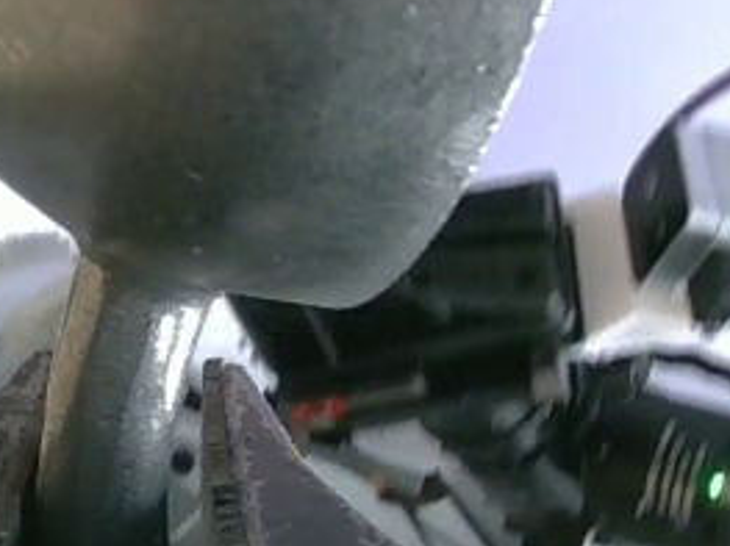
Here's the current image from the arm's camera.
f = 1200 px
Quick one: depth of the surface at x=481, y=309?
about 15.0 in

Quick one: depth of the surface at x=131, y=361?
about 4.0 in

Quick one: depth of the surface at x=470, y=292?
about 15.0 in

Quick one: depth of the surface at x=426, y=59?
about 3.5 in

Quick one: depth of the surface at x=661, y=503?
about 16.7 in

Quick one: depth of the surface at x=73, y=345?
about 4.1 in

